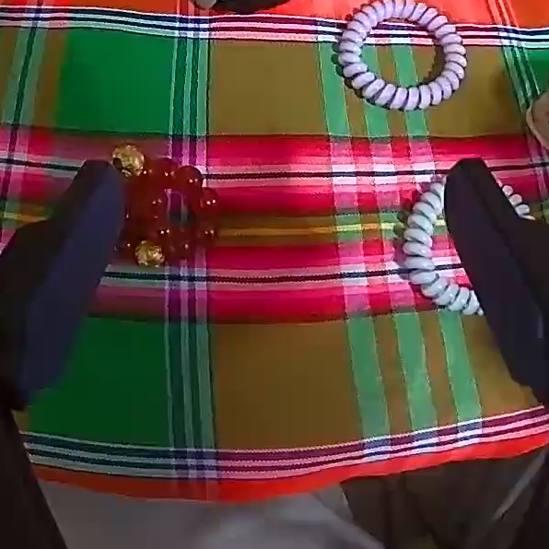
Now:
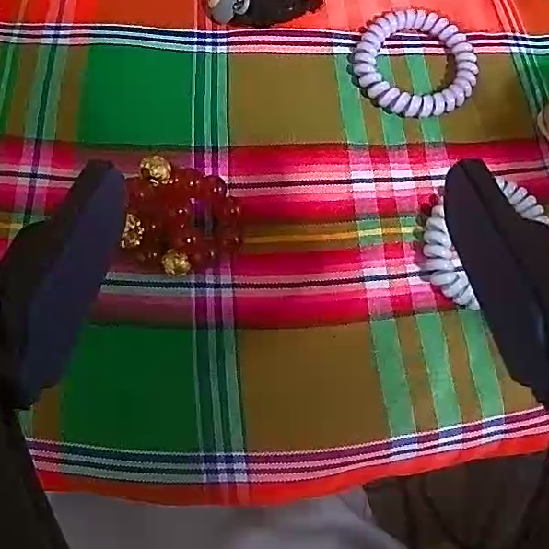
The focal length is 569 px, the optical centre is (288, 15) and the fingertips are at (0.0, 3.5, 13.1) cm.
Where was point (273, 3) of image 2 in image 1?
out of view
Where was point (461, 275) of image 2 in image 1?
[442, 275]
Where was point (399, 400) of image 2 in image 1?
[374, 400]
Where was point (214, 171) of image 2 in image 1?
[191, 161]
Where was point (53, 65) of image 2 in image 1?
[33, 49]
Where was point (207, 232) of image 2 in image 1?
[182, 224]
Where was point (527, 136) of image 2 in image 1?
[514, 133]
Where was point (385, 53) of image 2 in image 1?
[371, 43]
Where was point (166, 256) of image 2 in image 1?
[139, 247]
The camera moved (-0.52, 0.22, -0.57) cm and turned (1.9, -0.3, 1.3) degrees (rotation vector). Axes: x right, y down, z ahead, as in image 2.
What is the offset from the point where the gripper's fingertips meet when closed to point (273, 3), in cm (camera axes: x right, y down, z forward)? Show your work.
Match in image 1: out of view, so can't triangulate
Depth ≈ 23.1 cm
Right of the camera = (x - centre x) * depth / focal length = (273 - 288) * 23.1 / 569 = -0.6 cm
Down from the camera = (y - centre y) * depth / focal length = (3 - 15) * 23.1 / 569 = -0.5 cm
From the fingertips = (right, down, depth) - fingertips = (-0.6, -0.5, 23.1) - (0.0, 3.5, 13.1) = (-0.6, -4.0, 10.0) cm
Between the fingers? no
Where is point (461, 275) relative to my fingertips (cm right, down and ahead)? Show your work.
Match in image 1: (442, 275)
Lens distortion: too large to triangulate
Depth ≈ 17.3 cm
Right of the camera ≈ 5.9 cm
Down from the camera ≈ 8.9 cm
From the fingertips = (right, down, depth) - fingertips = (5.9, 8.9, 17.3) - (0.0, 3.5, 13.1) = (5.9, 5.4, 4.2) cm
Between the fingers? no
